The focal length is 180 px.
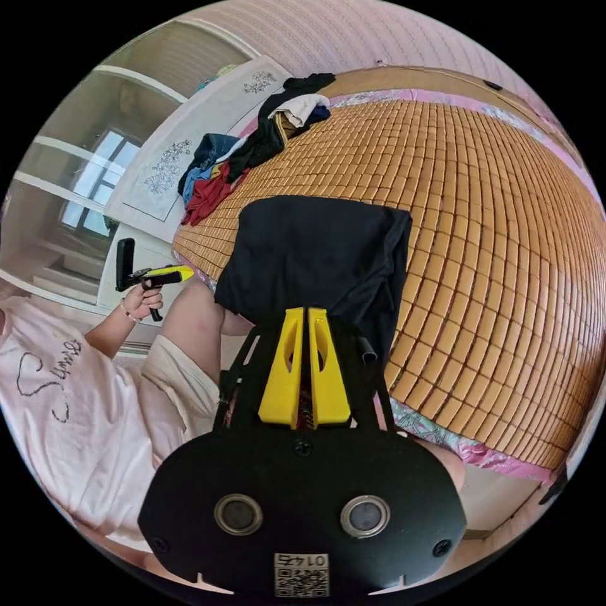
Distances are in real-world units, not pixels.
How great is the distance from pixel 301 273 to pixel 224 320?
12.76 inches

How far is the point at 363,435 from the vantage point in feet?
0.151

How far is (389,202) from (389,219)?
55 millimetres

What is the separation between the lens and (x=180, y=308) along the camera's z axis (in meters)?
0.408

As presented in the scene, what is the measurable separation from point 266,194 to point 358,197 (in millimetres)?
271

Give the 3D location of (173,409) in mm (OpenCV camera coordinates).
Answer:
(-226, 173, 228)

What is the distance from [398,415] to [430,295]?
0.520ft

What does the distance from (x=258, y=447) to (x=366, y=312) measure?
20.3 centimetres

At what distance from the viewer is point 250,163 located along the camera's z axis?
0.493 metres

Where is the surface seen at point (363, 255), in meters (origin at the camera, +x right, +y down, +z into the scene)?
(0.085, -0.077, 0.230)

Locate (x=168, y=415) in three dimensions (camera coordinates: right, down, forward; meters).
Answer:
(-0.225, 0.175, 0.210)

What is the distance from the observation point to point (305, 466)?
3.9 centimetres

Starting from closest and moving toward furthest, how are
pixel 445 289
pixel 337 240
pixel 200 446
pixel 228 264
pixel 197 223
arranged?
pixel 200 446
pixel 445 289
pixel 337 240
pixel 228 264
pixel 197 223

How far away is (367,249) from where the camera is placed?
0.228m

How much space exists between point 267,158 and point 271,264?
1.481 ft

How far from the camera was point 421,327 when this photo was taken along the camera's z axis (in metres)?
0.186

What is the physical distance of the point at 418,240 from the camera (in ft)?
0.672

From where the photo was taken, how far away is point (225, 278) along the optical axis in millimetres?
396

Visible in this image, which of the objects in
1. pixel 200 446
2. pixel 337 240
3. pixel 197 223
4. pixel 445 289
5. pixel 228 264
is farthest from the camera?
pixel 197 223

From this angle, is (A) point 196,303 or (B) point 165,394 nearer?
(B) point 165,394

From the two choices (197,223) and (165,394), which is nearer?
(165,394)

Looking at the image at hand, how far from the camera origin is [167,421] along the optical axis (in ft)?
0.662

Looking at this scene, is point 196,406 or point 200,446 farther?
point 196,406
